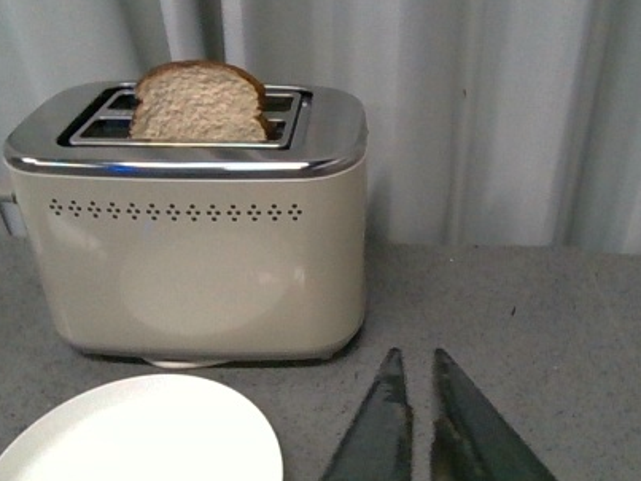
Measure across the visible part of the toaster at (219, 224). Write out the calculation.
True size ≈ 24.0 cm
Endpoints: (24, 223), (364, 226)
Size in pixels = √((364 - 24)² + (226 - 223)²) = 340 px
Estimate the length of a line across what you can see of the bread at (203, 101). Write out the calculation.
True size ≈ 9.0 cm
Endpoints: (137, 101), (263, 101)
Size in pixels = 263 - 137 = 126 px
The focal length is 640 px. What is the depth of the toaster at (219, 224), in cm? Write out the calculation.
Distance from the camera = focal length · true size / size in pixels = 640 · 24.0 / 340 = 45.2 cm
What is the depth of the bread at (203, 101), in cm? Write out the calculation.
Distance from the camera = focal length · true size / size in pixels = 640 · 9.0 / 126 = 45.7 cm
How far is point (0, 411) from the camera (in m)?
0.465
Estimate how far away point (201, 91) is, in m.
0.447
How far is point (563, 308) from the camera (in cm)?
57.5
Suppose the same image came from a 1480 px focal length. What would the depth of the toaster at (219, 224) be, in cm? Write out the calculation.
Distance from the camera = focal length · true size / size in pixels = 1480 · 24.0 / 340 = 104.5 cm
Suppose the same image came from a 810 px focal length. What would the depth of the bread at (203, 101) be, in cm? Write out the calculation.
Distance from the camera = focal length · true size / size in pixels = 810 · 9.0 / 126 = 57.9 cm
